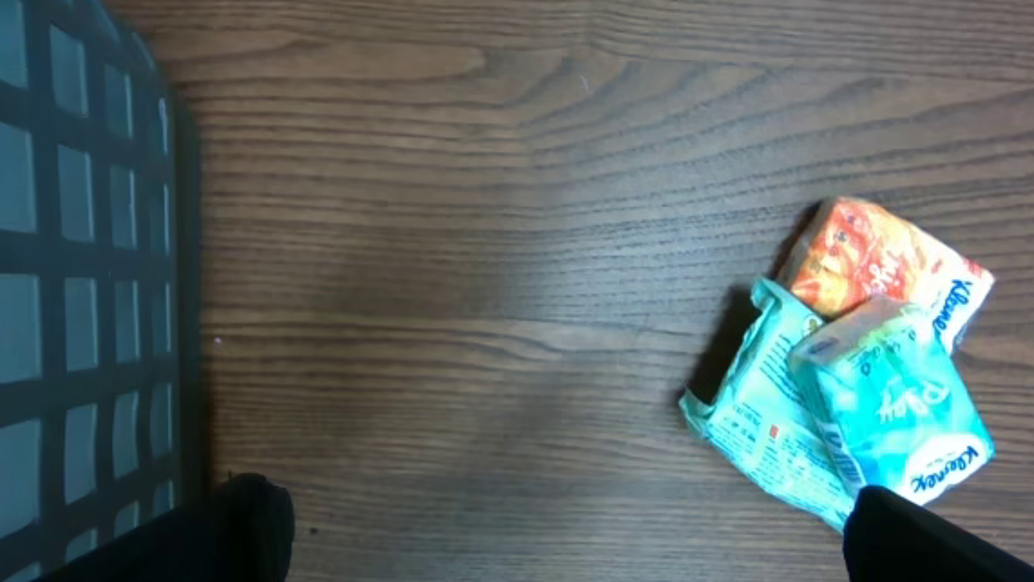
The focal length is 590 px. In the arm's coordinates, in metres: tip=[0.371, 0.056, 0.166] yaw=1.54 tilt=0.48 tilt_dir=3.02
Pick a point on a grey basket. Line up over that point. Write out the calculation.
Grey basket: pixel (93, 463)
Spot straight below the gripper: (543, 384)
Gap right in the image ≈ -0.131 m
Gap up in the image ≈ -0.013 m
Image right, in the arm's axes = (cos(yaw), sin(yaw)) = (cos(1.54), sin(1.54)) = (0.031, 1.000)
Image up, in the arm's axes = (-sin(yaw), cos(yaw)) = (-1.000, 0.031)
Move = gap right × image right + gap up × image up = -0.131 × (0.031, 1.000) + (-0.013) × (-1.000, 0.031) = (0.009, -0.131) m
New position = tip + move = (0.371, 0.056) + (0.009, -0.131) = (0.380, -0.075) m
Length of the move = √(0.009² + (-0.131)²) = 0.131 m
Lined up before the move (within 0.02 m)? 0.131 ≥ 0.02, so no
